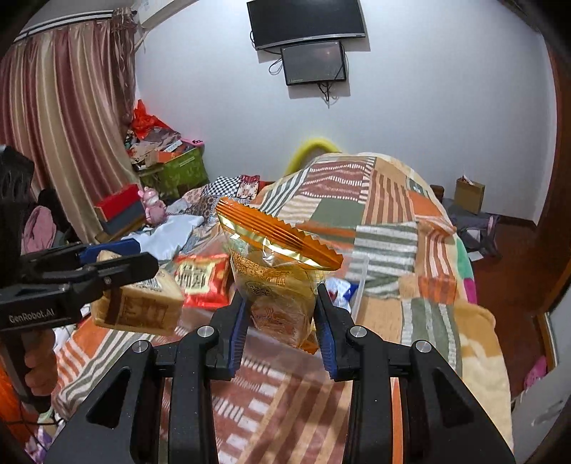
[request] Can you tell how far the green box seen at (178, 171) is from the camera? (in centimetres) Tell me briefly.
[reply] Close to 150.9 centimeters.
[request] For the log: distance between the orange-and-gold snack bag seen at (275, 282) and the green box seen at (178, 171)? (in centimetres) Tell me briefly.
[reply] Close to 169.7 centimeters.
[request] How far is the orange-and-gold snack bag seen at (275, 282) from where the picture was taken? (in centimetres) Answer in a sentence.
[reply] The orange-and-gold snack bag seen at (275, 282) sits about 8.2 centimeters away.
